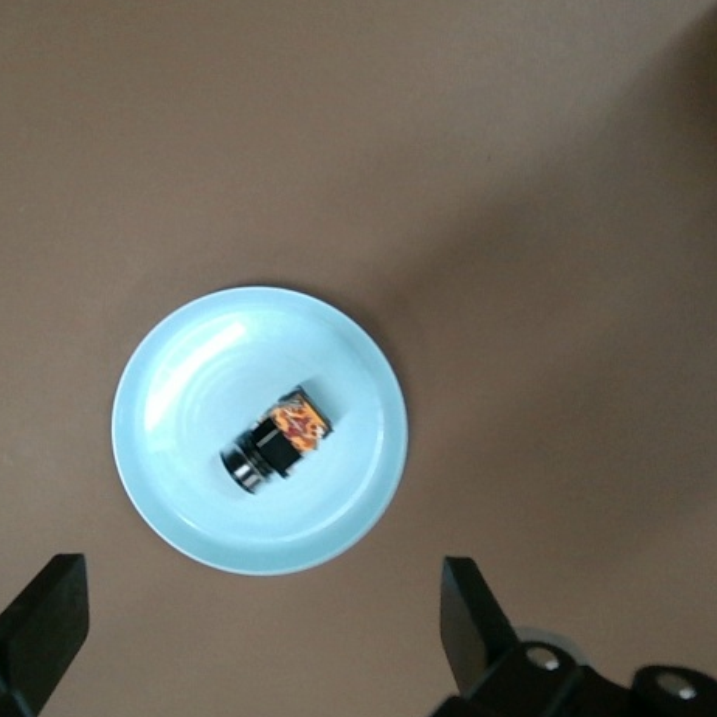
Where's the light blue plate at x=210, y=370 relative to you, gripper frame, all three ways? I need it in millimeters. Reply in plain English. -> Travel 49 mm to the left, 38 mm up and 223 mm forward.
